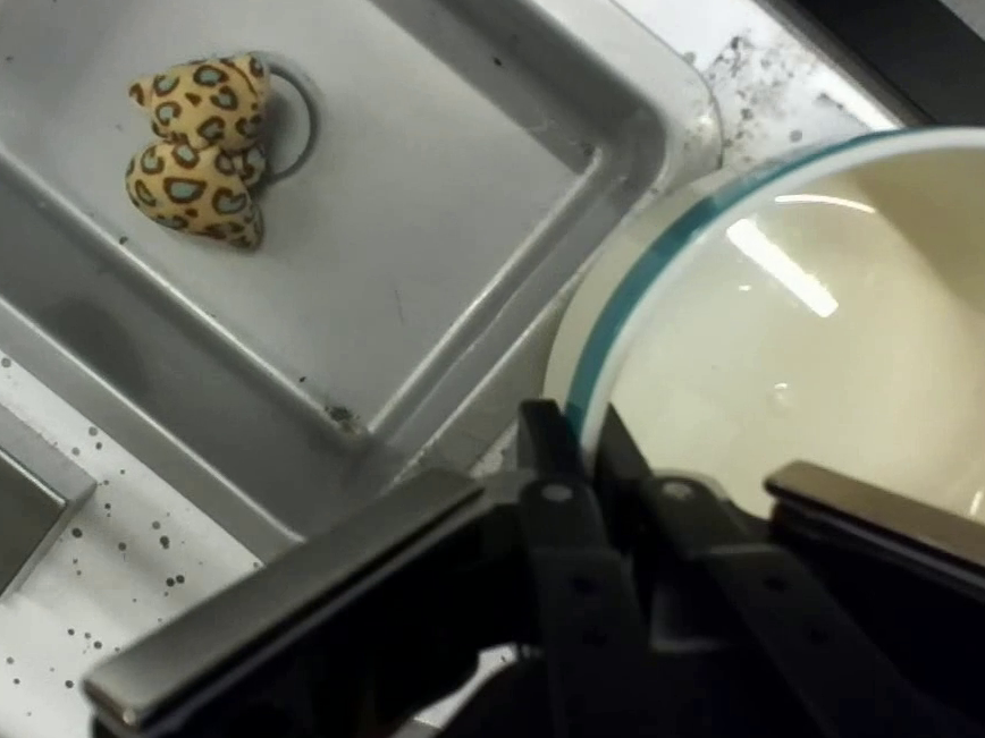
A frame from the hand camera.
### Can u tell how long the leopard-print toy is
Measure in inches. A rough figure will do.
That's around 2in.

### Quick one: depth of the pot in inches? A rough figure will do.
Around 8in.

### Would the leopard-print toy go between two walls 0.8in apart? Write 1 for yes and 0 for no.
0

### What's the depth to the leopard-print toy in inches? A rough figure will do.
11in from the camera.

